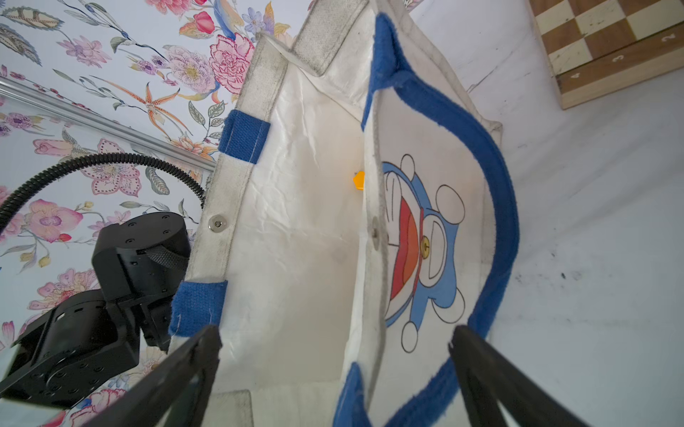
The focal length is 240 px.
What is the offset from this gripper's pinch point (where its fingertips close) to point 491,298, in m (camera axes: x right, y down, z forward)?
(0.118, 0.015, 0.084)

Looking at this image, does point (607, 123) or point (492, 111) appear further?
point (492, 111)

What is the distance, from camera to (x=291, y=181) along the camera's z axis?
254 mm

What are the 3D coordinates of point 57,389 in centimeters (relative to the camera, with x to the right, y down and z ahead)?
(-21.7, 13.6, 18.8)

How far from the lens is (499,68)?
11.71 inches

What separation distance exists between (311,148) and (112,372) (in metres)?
0.261

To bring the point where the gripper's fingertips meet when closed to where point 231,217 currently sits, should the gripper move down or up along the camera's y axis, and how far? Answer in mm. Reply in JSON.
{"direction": "up", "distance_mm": 39}

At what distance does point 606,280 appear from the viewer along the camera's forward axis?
19.3 cm

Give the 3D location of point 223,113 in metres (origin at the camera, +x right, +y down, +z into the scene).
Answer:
(-0.334, -0.258, 0.722)

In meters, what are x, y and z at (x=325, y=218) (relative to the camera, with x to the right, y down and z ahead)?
(-0.011, 0.016, 0.297)

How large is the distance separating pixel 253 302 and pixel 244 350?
0.117ft

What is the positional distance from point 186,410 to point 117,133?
0.958 metres

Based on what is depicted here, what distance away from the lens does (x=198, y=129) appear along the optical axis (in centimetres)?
77.5

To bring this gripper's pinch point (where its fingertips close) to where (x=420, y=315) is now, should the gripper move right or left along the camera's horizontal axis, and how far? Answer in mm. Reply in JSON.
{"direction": "right", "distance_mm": 77}

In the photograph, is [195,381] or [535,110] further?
[535,110]

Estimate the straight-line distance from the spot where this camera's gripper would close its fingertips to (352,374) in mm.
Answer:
20

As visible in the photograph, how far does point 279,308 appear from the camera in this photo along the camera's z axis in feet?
0.746

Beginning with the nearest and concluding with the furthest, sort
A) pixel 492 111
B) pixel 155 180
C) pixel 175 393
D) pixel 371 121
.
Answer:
pixel 175 393 → pixel 371 121 → pixel 492 111 → pixel 155 180

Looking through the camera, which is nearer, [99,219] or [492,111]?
[492,111]

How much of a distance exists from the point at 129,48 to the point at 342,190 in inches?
24.72

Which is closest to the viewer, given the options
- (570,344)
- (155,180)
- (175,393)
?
(175,393)

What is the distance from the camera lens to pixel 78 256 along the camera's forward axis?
629mm

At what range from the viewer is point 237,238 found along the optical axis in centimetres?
23.2

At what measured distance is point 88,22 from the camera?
502 mm

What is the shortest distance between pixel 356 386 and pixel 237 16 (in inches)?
24.44

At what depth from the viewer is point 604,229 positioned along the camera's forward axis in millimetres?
202

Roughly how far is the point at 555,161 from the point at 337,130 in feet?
0.733
